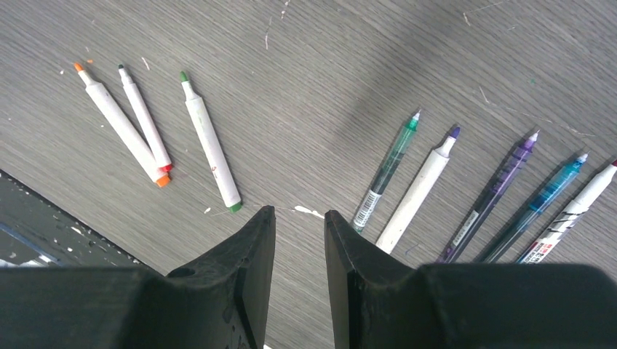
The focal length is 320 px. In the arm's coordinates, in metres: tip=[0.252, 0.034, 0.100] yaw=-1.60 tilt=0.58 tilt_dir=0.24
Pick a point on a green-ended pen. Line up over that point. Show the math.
Green-ended pen: at (405, 134)
Where the gripper would land: (321, 164)
Error right in the picture ≈ 0.057 m
Error up in the picture ≈ 0.026 m
Picture right, in the arm's axes = (cos(yaw), sin(yaw)) = (cos(-1.60), sin(-1.60)) = (-0.029, -1.000)
Picture up, in the arm's axes = (-sin(yaw), cos(yaw)) = (1.000, -0.029)
Move = error right × picture right + error up × picture up = 0.057 × (-0.029, -1.000) + 0.026 × (1.000, -0.029) = (0.024, -0.058) m
Target = tip + move = (0.252, 0.034) + (0.024, -0.058) = (0.276, -0.024) m
Length of the move = √(0.024² + (-0.058)²) = 0.063 m
Lined up before moving (within 0.02 m)? 0.063 ≥ 0.02, so no
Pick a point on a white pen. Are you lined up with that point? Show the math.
White pen: at (153, 137)
Where the gripper would land: (321, 164)
Error right in the picture ≈ -0.133 m
Error up in the picture ≈ 0.017 m
Picture right, in the arm's axes = (cos(yaw), sin(yaw)) = (cos(-1.60), sin(-1.60)) = (-0.029, -1.000)
Picture up, in the arm's axes = (-sin(yaw), cos(yaw)) = (1.000, -0.029)
Move = error right × picture right + error up × picture up = -0.133 × (-0.029, -1.000) + 0.017 × (1.000, -0.029) = (0.021, 0.133) m
Target = tip + move = (0.252, 0.034) + (0.021, 0.133) = (0.273, 0.167) m
Length of the move = √(0.021² + 0.133²) = 0.135 m
Lined up (within 0.02 m)? 0.135 ≥ 0.02, so no
